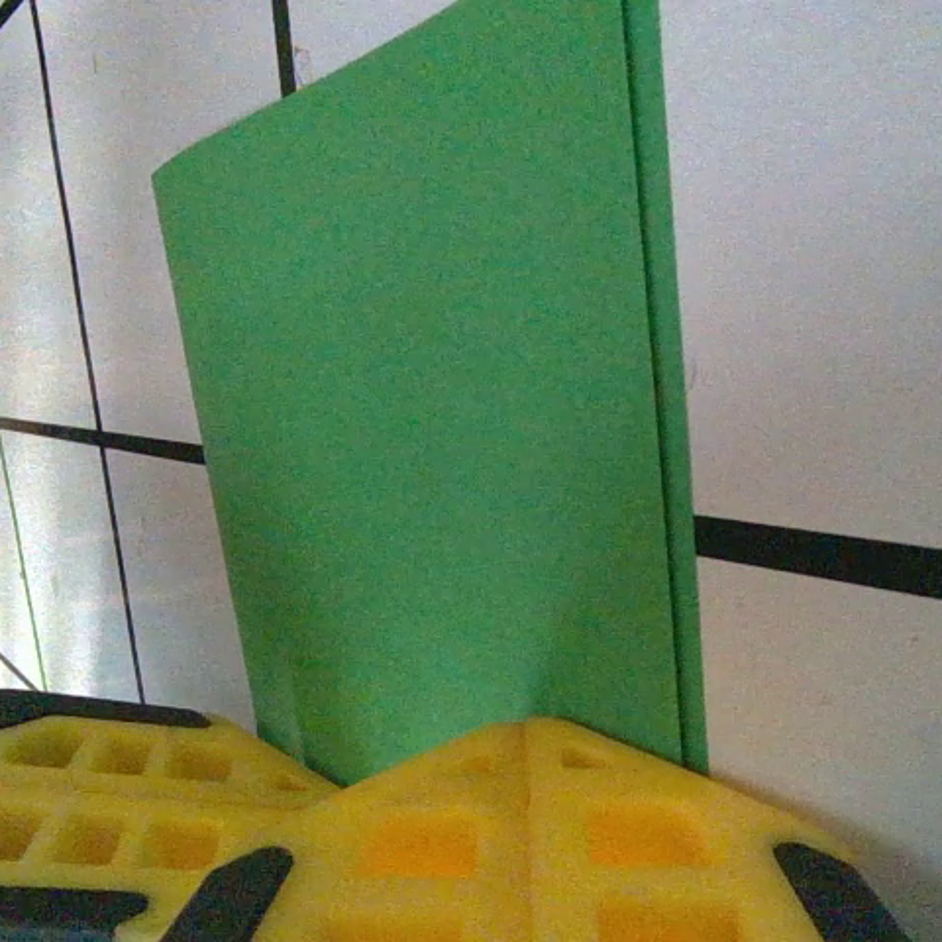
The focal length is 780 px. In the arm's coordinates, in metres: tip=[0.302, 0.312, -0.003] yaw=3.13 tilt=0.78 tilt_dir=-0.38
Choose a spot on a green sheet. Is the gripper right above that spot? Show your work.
Green sheet: at (422, 250)
Going straight down, the gripper lands at: (528, 765)
Offset right in the image ≈ -0.007 m
Offset up in the image ≈ 0.060 m
Image right, in the arm's axes = (cos(yaw), sin(yaw)) = (cos(3.13), sin(3.13)) = (-1.000, 0.012)
Image up, in the arm's axes = (-sin(yaw), cos(yaw)) = (-0.012, -1.000)
Move = offset right · image right + offset up · image up = -0.007 · (-1.000, 0.012) + 0.060 · (-0.012, -1.000) = (0.006, -0.060) m
New position = tip + move = (0.302, 0.312) + (0.006, -0.060) = (0.308, 0.252) m
Distance to move = √(0.006² + (-0.060)²) = 0.060 m
Lined up (within 0.02 m)? 0.060 ≥ 0.02, so no
